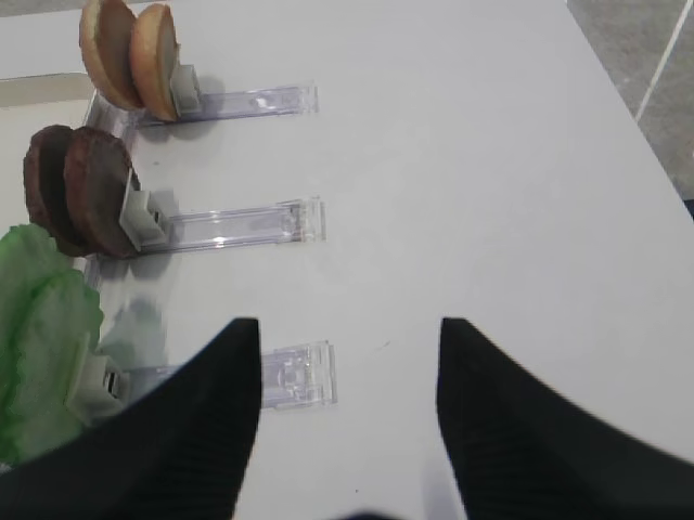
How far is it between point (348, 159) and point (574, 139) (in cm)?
19.0

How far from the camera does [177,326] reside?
34.3cm

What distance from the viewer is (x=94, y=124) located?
441mm

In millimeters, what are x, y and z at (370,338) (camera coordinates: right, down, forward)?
(13, 60, 336)

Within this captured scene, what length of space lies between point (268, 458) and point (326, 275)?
124mm

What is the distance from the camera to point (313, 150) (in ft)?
1.461

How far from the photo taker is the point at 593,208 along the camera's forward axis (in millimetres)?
402

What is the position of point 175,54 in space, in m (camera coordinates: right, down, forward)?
(-0.143, -0.155, 0.436)

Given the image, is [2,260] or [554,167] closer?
[2,260]

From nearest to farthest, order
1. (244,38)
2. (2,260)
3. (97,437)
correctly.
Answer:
(97,437)
(2,260)
(244,38)

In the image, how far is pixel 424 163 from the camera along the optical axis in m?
0.434

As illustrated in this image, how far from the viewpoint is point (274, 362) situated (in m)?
0.327

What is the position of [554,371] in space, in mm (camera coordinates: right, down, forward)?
(124, 78, 324)

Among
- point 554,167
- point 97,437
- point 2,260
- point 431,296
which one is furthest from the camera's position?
point 554,167

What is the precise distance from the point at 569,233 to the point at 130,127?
14.42 inches

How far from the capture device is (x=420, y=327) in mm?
341

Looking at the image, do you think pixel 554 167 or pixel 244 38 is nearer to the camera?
pixel 554 167

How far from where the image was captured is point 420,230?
0.390m

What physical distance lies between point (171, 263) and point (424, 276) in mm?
176

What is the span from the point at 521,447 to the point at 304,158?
1.261ft

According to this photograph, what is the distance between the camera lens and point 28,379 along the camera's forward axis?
8.85 inches

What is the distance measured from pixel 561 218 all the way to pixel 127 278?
12.34 inches

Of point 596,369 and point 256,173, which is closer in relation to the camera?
point 596,369
